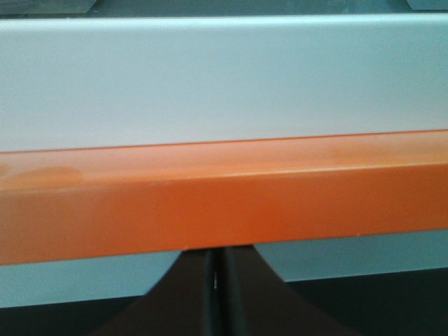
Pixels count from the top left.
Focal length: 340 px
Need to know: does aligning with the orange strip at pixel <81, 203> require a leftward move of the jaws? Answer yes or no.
Yes.
